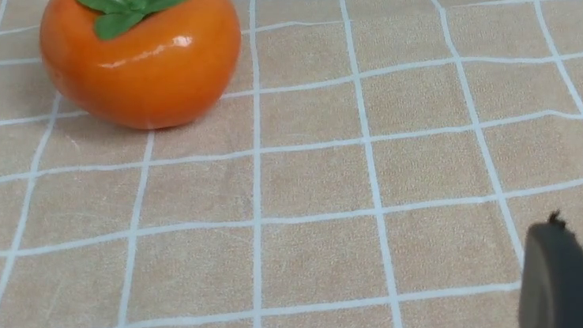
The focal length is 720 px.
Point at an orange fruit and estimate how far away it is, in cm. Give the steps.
Pixel: (141, 28)
Edges: (39, 43), (240, 43)
Span in the image = 240 - 39 = 201 px
Real span ~ 8.4 cm
Depth = focal length * real span / span in the image = 720 * 8.4 / 201 = 30.1 cm
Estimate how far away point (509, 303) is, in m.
0.25
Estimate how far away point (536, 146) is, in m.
0.30
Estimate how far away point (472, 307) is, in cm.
24.7
